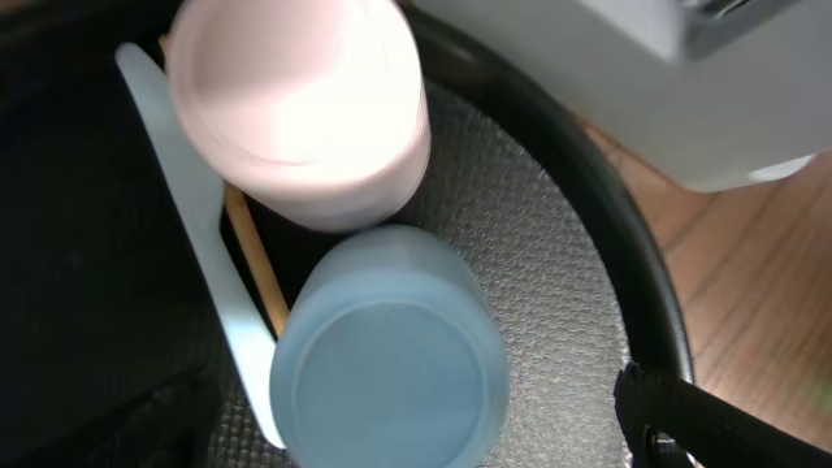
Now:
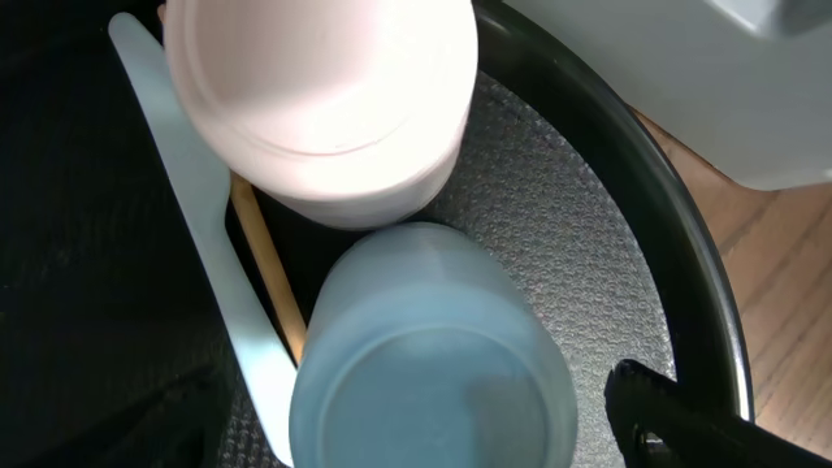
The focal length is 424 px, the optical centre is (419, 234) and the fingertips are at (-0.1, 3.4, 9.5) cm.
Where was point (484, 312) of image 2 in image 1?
[429, 290]
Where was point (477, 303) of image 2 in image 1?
[427, 284]
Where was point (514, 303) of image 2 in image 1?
[458, 285]
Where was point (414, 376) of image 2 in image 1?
[373, 339]
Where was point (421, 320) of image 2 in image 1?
[380, 295]
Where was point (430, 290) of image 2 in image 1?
[391, 274]
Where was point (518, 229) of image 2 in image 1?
[483, 230]
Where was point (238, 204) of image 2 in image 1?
[231, 211]
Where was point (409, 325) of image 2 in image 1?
[370, 299]
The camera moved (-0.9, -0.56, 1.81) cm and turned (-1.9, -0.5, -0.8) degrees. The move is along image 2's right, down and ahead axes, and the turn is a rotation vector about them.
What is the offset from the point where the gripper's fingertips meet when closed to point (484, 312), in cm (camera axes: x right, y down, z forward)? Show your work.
In image 1: (429, 290)
Lens distortion: small
With the camera's turn undone = (429, 290) rotated by (1.9, 0.5, 0.8) degrees = (432, 276)
Disparity in x = 432 - 484 = -52 px
Pixels from centre = 432 - 419 = 13 px
Depth = (focal length * move right - pixels from centre * move ahead) / disparity = (424 * (-0.9) - 13 * 1.81) / (-52) = (-381.6 - 23.53) / (-52) = -405.13 / (-52) = 7.8 cm
Right of the camera = (x - centre x) * depth / focal length = (484 - 419) * 7.8 / 424 = 1.2 cm
Down from the camera = (y - centre y) * depth / focal length = (312 - 234) * 7.8 / 424 = 1.4 cm
From the fingertips = (right, down, depth) - fingertips = (1.2, 1.4, 7.8) - (-0.1, 3.4, 9.5) = (1.3, -2.0, -1.7) cm
Between the fingers? no
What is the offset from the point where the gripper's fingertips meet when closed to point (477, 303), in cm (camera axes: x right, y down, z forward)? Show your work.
In image 1: (427, 284)
Lens distortion: small
With the camera's turn undone = (427, 284) rotated by (1.9, 0.5, 0.8) degrees = (430, 270)
Disparity in x = 430 - 477 = -47 px
Pixels from centre = 430 - 419 = 11 px
Depth = (focal length * move right - pixels from centre * move ahead) / disparity = (424 * (-0.9) - 11 * 1.81) / (-47) = (-381.6 - 19.91) / (-47) = -401.51 / (-47) = 8.5 cm
Right of the camera = (x - centre x) * depth / focal length = (477 - 419) * 8.5 / 424 = 1.2 cm
Down from the camera = (y - centre y) * depth / focal length = (303 - 234) * 8.5 / 424 = 1.4 cm
From the fingertips = (right, down, depth) - fingertips = (1.2, 1.4, 8.5) - (-0.1, 3.4, 9.5) = (1.3, -2.0, -1.0) cm
Between the fingers? no
